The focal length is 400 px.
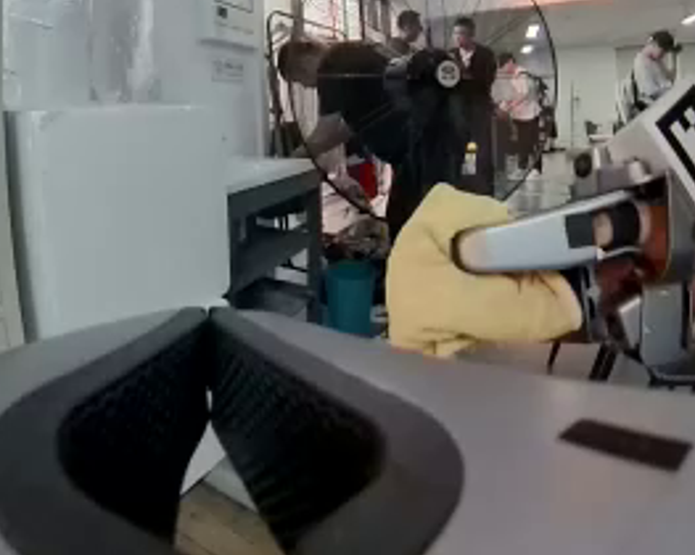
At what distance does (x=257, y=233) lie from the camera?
169.0cm

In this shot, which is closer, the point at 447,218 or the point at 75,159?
the point at 447,218

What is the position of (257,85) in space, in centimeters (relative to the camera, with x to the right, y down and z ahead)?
(-39.7, -90.8, 175.1)

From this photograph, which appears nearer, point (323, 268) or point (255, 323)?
point (255, 323)

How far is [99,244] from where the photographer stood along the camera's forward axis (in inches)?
25.36

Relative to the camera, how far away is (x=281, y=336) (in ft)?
0.338

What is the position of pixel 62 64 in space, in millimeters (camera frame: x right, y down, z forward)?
(-550, -393, 566)

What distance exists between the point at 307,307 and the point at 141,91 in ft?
3.995

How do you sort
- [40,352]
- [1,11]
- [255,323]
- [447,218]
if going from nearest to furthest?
[40,352] → [255,323] → [447,218] → [1,11]

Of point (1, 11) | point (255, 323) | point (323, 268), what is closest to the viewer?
point (255, 323)

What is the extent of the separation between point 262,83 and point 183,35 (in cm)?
59.0

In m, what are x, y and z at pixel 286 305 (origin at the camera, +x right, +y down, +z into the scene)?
(-0.261, 0.127, 1.841)

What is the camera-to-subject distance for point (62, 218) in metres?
0.556

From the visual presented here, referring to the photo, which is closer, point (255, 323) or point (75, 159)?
point (255, 323)

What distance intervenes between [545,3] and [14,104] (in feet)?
19.777

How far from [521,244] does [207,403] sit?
7.36 inches

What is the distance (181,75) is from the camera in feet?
4.185

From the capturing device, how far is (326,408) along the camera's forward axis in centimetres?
8.4

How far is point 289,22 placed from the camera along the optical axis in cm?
185.1

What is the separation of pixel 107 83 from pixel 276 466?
2.892 feet

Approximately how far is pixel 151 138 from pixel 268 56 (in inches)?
53.71

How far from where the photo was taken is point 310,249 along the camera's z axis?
68.70 inches

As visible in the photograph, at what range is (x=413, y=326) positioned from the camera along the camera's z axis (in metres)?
0.248
